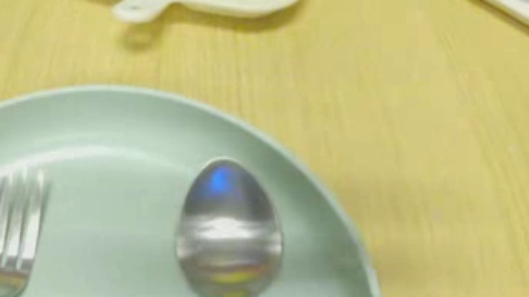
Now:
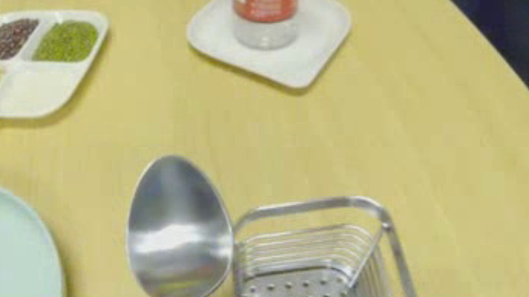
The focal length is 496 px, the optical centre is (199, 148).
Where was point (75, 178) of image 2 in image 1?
[323, 117]
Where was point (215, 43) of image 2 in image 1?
out of view
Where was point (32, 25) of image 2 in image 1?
out of view
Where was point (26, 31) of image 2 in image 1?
out of view
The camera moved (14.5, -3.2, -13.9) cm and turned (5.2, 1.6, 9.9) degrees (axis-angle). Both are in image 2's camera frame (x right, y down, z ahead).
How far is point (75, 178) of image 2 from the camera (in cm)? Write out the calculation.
Match in image 1: (323, 117)
Lens distortion: too large to triangulate
Depth ≈ 37.1 cm
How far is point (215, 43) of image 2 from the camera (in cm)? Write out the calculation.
Match in image 1: out of view, so can't triangulate
Depth ≈ 45.2 cm
